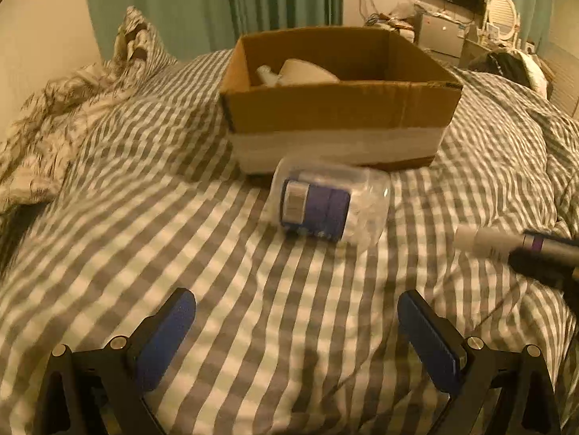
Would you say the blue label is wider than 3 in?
No
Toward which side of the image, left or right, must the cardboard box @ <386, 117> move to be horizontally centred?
left
